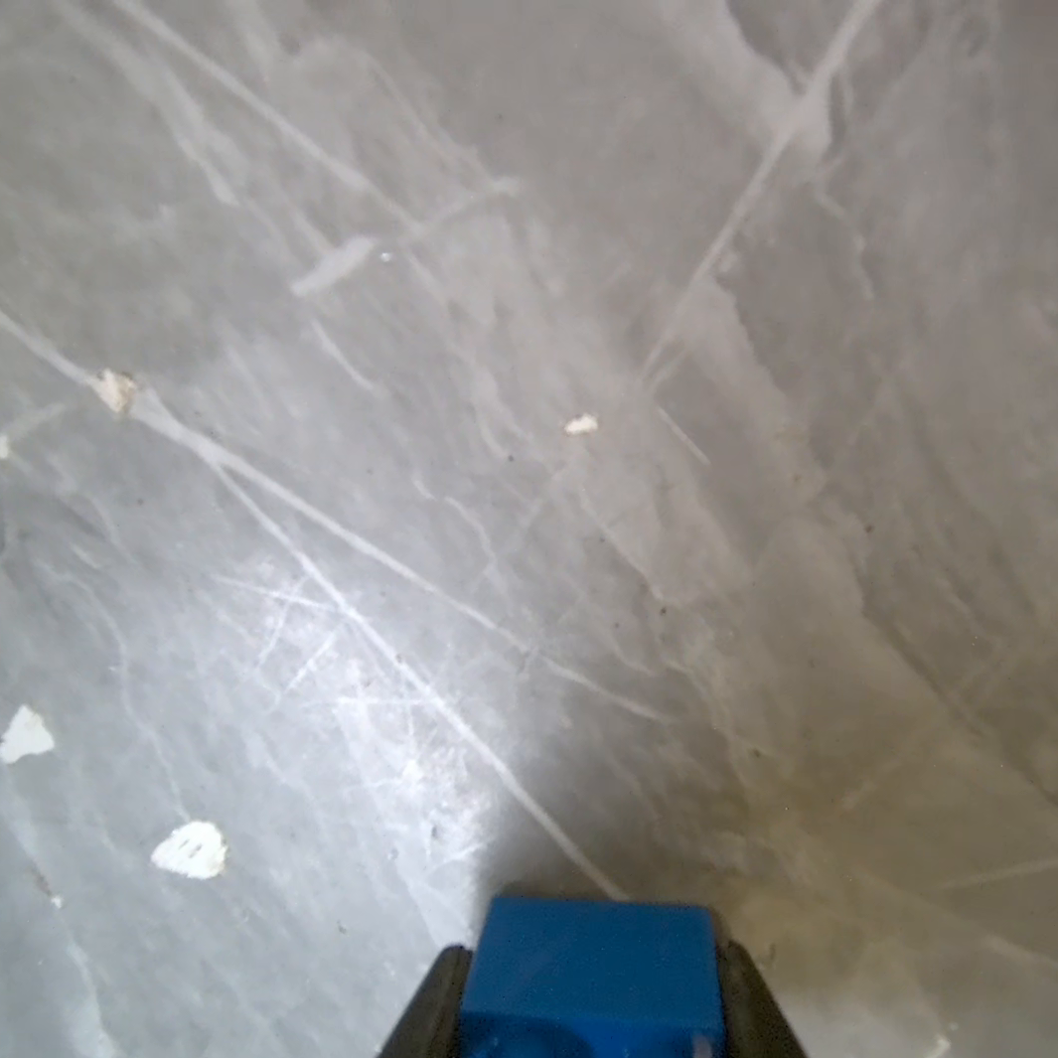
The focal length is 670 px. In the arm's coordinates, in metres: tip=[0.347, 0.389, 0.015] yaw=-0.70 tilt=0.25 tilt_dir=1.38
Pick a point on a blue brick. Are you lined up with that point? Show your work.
Blue brick: pixel (593, 989)
Going straight down, the gripper lands at: (580, 980)
Gap right in the image ~ 0.003 m
Gap up in the image ~ 0.010 m
Image right, in the arm's axes = (cos(yaw), sin(yaw)) = (cos(-0.70), sin(-0.70)) = (0.765, -0.644)
Image up, in the arm's axes = (-sin(yaw), cos(yaw)) = (0.644, 0.765)
Move = gap right * image right + gap up * image up = 0.003 * (0.765, -0.644) + 0.010 * (0.644, 0.765) = (0.009, 0.006) m
Target = tip + move = (0.347, 0.389) + (0.009, 0.006) = (0.356, 0.395) m
Length of the move = sqrt(0.009**2 + 0.006**2) = 0.011 m
Lined up (within 0.02 m)? 0.011 < 0.02, so yes
